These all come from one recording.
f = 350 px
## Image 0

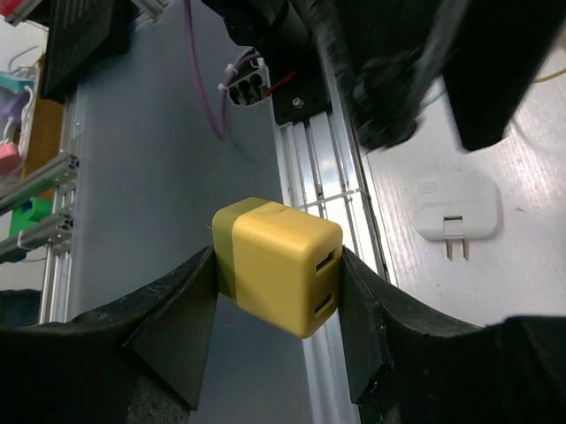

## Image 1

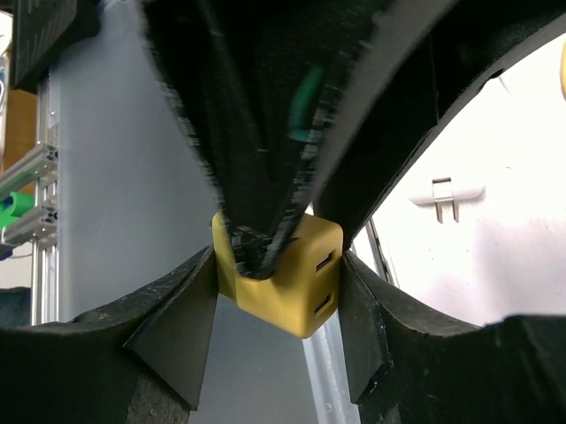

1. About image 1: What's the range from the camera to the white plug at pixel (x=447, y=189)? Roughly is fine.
11 inches
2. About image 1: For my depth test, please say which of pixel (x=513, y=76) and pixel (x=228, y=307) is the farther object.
pixel (x=228, y=307)
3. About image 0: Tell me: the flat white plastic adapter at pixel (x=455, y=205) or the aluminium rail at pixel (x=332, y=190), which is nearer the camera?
the flat white plastic adapter
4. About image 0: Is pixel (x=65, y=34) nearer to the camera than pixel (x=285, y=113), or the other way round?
pixel (x=285, y=113)
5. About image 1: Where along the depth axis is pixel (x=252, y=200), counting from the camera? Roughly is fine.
4 inches
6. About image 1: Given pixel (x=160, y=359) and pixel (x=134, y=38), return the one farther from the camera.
pixel (x=134, y=38)
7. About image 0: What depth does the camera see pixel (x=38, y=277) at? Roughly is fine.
33 inches
